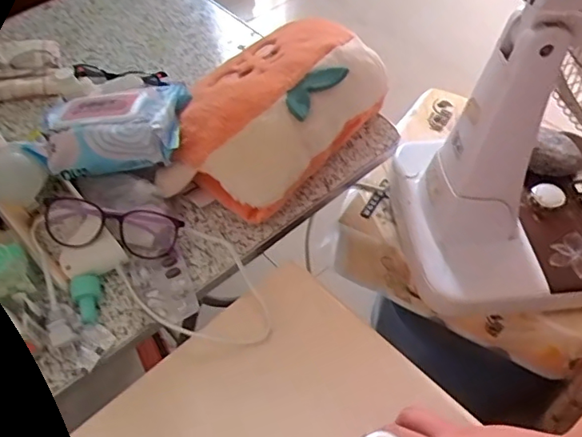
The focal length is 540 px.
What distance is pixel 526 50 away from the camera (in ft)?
1.501

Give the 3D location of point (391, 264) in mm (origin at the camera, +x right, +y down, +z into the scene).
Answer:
(131, 60, 708)

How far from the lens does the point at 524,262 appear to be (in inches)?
23.84

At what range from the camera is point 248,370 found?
0.520m

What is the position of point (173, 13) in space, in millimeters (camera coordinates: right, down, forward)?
(-179, -311, 826)

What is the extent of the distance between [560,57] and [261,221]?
0.324 meters

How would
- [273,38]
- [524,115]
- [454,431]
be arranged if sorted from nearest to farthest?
[454,431]
[524,115]
[273,38]

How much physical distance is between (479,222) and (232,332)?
31.2 cm

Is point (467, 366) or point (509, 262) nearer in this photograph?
point (509, 262)

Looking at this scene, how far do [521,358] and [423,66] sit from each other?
3.504 ft

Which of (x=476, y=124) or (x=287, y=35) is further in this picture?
(x=287, y=35)

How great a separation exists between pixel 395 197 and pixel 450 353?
272 mm

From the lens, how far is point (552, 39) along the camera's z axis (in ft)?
1.469

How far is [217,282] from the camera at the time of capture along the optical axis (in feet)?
1.857

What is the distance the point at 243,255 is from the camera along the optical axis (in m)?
0.578

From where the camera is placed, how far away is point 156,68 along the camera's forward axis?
771 mm

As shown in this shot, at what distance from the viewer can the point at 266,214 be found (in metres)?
0.575

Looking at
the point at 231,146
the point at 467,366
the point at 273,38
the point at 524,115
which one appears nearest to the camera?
the point at 524,115

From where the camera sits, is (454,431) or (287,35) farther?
(287,35)

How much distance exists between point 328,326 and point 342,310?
0.022 m

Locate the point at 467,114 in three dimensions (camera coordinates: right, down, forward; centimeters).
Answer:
(17.5, -10.4, 54.1)

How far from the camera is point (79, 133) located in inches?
22.15

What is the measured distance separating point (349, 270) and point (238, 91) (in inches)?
12.44
